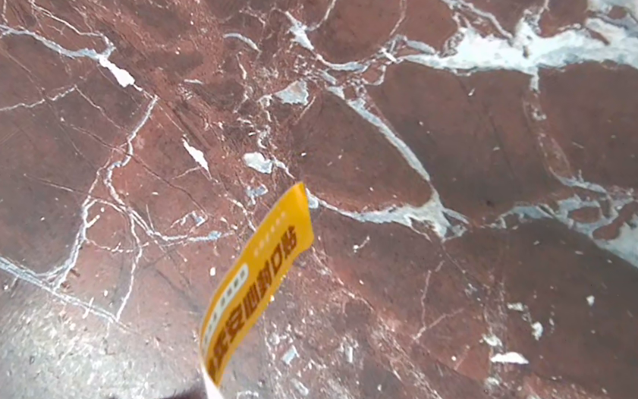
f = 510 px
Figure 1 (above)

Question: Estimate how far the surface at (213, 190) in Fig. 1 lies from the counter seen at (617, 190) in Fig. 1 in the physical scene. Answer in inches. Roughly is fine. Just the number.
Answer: 6

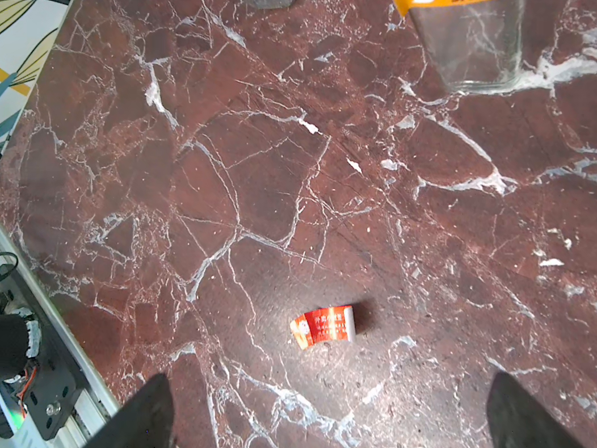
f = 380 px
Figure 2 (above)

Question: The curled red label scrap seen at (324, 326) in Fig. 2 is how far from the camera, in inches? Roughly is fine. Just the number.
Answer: 12

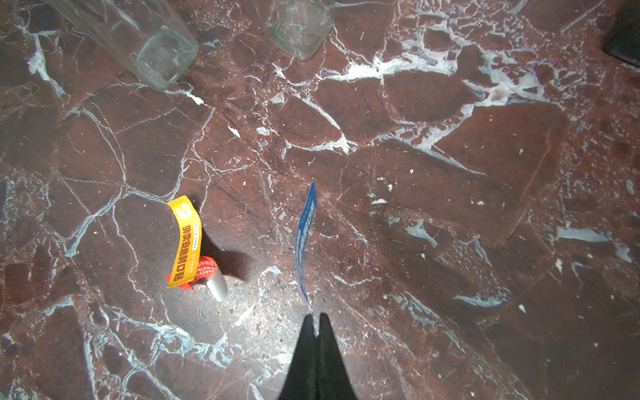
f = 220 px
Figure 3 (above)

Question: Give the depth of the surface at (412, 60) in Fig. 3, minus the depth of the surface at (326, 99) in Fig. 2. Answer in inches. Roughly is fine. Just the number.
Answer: -4

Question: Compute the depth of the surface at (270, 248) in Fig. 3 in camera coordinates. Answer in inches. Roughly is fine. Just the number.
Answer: 8

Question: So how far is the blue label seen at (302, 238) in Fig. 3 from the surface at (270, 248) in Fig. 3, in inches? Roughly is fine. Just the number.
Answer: 1

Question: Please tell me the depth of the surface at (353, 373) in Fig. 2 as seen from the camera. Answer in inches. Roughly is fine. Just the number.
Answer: 11

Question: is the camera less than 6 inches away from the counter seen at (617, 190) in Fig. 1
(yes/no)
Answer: No.

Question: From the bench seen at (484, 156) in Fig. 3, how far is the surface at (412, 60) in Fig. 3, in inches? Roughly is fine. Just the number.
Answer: 4

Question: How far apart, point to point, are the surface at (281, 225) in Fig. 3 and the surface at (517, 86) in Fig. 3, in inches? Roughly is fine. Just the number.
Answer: 9

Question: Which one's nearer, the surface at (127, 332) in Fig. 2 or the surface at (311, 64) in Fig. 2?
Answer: surface at (311, 64) in Fig. 2

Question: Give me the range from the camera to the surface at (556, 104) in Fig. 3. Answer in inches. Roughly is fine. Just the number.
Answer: 7

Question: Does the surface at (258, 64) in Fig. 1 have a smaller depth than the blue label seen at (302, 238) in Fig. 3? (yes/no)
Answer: No.

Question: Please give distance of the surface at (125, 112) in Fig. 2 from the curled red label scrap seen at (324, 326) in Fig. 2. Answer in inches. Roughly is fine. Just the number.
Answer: 12

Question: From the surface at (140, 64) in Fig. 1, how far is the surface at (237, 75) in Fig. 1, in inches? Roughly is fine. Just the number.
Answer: 2

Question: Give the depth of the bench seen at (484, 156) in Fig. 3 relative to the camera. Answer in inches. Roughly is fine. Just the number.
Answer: 7

